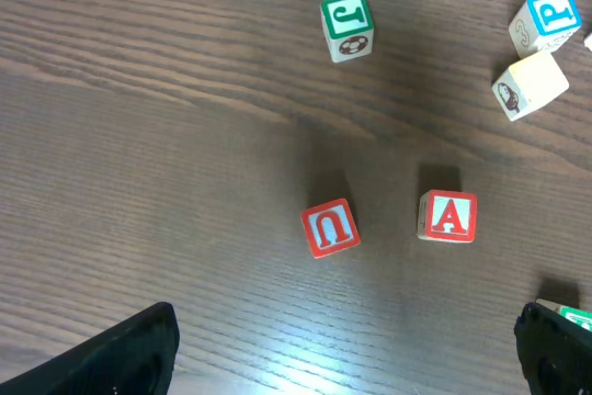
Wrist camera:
**Answer true or false: the blue-lettered cube at pixel column 546, row 22 is to the right of the block at pixel column 327, row 218.**
True.

**Between the blue-lettered cube at pixel column 546, row 22 and the block at pixel column 327, row 218, which would max() with key set to pixel x return, the block at pixel column 327, row 218 or the blue-lettered cube at pixel column 546, row 22?**
The blue-lettered cube.

